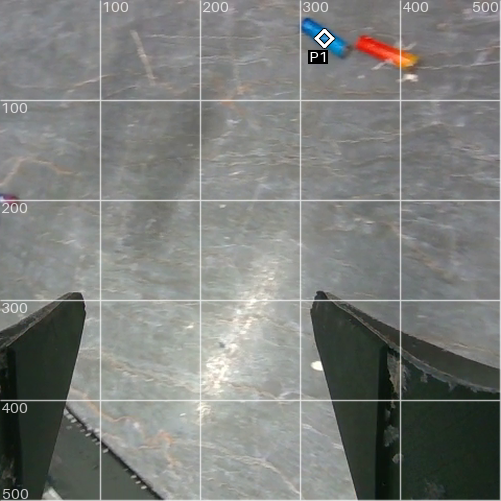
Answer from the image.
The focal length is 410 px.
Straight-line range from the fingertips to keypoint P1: 24.2cm.
